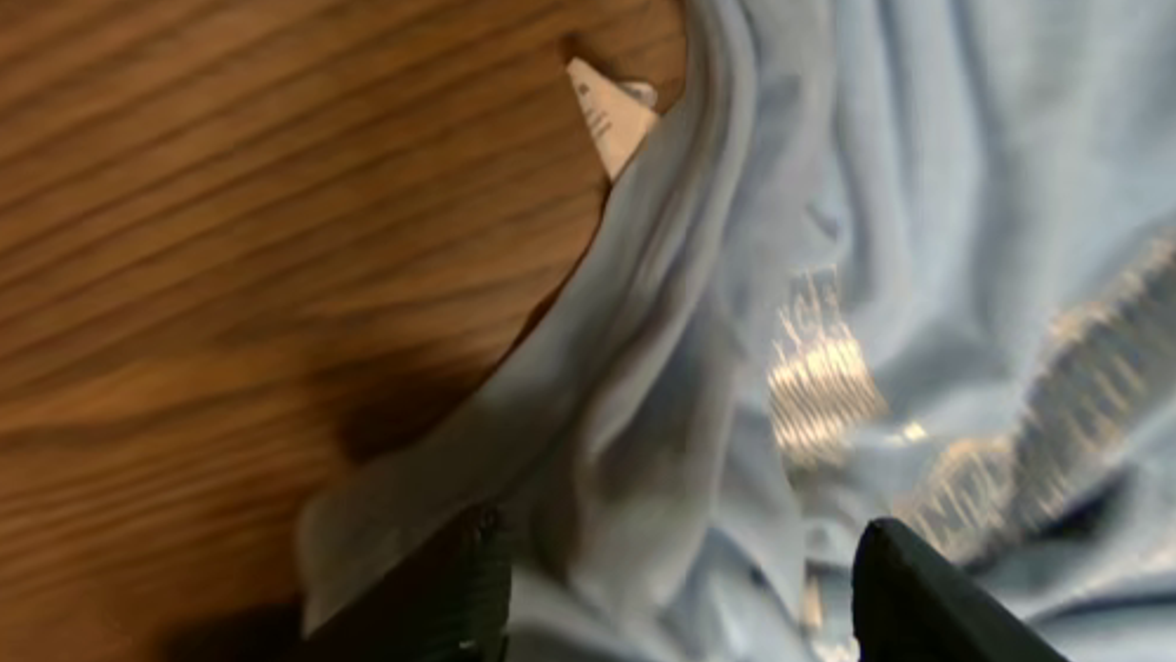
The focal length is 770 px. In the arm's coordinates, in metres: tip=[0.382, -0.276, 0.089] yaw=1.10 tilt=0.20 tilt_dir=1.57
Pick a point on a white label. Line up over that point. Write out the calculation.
White label: pixel (611, 111)
Where the gripper would land: (614, 283)
Error right in the picture ≈ 0.000 m
Error up in the picture ≈ 0.039 m
Picture right, in the arm's axes = (cos(yaw), sin(yaw)) = (cos(1.10), sin(1.10)) = (0.454, 0.891)
Picture up, in the arm's axes = (-sin(yaw), cos(yaw)) = (-0.891, 0.454)
Move = error right × picture right + error up × picture up = 0.000 × (0.454, 0.891) + 0.039 × (-0.891, 0.454) = (-0.035, 0.018) m
Target = tip + move = (0.382, -0.276) + (-0.035, 0.018) = (0.347, -0.258) m
Distance to move = √((-0.035)² + 0.018²) = 0.039 m
Lined up to begin with (within 0.02 m)? 0.039 ≥ 0.02, so no
